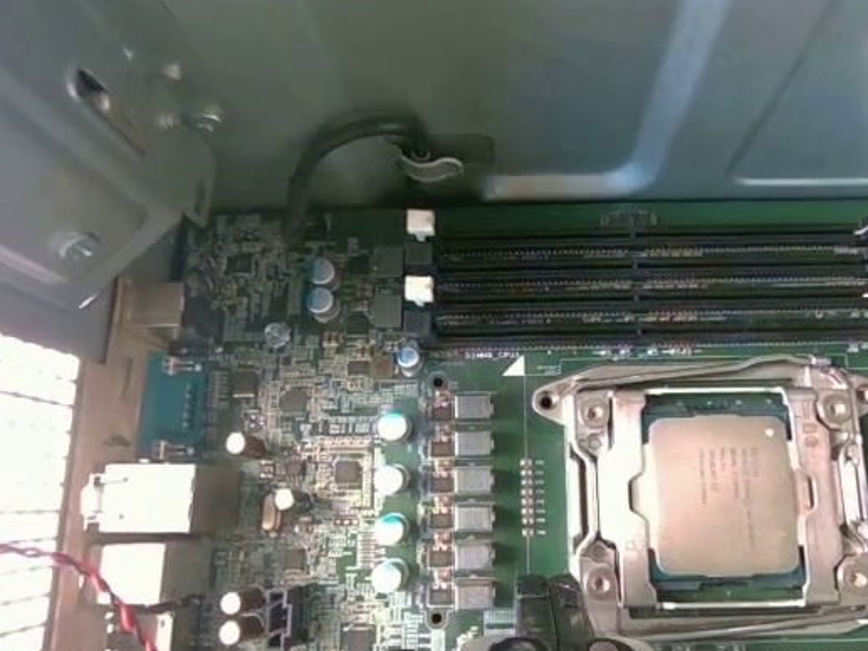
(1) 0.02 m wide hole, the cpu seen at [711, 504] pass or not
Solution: no
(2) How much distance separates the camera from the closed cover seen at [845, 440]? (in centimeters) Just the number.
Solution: 18.8
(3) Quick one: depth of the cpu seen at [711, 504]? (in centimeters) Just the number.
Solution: 18.2
